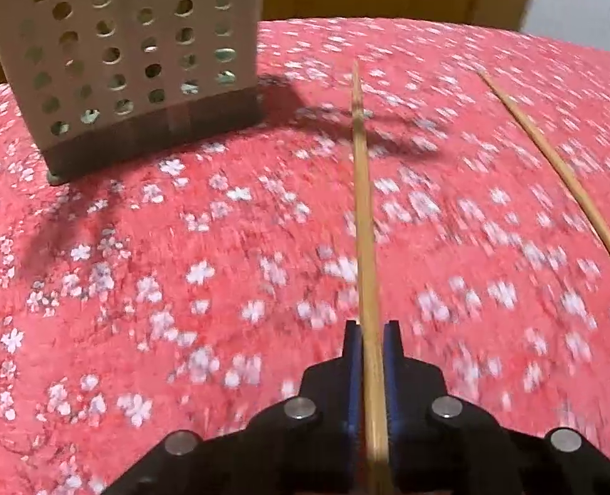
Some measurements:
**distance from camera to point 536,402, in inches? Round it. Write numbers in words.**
Five inches

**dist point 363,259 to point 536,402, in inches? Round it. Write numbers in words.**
Three inches

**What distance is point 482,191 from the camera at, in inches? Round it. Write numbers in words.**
Seven inches

